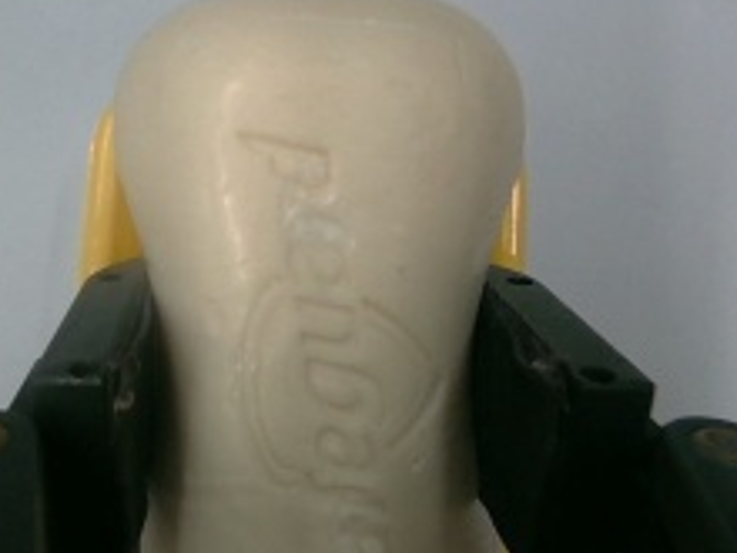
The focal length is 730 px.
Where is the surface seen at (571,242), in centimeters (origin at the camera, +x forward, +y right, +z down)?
(20.6, 5.2, -0.9)

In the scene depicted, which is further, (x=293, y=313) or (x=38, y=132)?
(x=38, y=132)

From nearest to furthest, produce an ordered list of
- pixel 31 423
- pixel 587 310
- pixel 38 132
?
pixel 31 423, pixel 38 132, pixel 587 310

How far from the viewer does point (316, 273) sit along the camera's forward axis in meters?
0.069

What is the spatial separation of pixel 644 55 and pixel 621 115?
1.9 centimetres

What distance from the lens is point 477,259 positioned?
0.079 m

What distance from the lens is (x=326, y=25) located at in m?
0.072

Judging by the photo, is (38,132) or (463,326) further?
(38,132)

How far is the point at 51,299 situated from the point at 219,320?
124mm

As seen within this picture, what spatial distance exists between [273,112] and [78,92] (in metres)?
0.138

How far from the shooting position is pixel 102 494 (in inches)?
2.51

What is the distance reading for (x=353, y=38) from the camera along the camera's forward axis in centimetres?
7.2

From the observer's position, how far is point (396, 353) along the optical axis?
0.072 m

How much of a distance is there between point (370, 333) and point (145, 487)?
0.028m

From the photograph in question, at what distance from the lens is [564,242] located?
0.676ft

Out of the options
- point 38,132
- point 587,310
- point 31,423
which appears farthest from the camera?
point 587,310

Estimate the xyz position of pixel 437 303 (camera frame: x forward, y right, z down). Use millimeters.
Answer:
(75, 6, 3)

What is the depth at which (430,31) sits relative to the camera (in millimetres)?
76

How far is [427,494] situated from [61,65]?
0.523ft

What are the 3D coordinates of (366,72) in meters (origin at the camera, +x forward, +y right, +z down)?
(0.070, 0.000, -0.019)

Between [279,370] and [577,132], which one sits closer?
[279,370]

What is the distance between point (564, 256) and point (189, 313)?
15.2 centimetres

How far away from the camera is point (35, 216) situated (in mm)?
176
